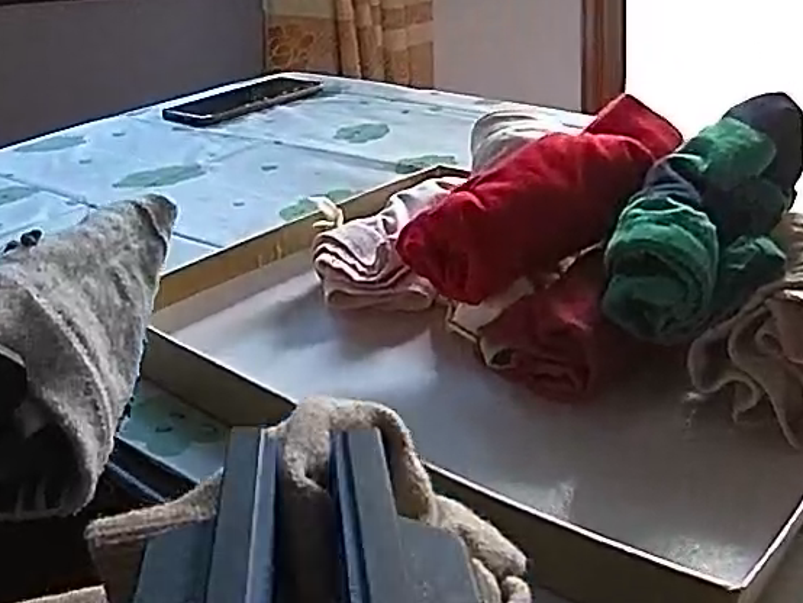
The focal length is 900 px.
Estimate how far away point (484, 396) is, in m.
0.370
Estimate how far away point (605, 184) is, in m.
0.384
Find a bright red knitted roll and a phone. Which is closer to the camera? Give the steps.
Bright red knitted roll: at (542, 203), depth ≈ 37.7 cm
Phone: at (221, 106), depth ≈ 89.2 cm
Comparison: 37.7 < 89.2
Answer: bright red knitted roll
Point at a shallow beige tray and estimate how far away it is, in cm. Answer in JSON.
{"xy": [655, 510], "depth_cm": 28.7}
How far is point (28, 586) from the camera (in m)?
0.460
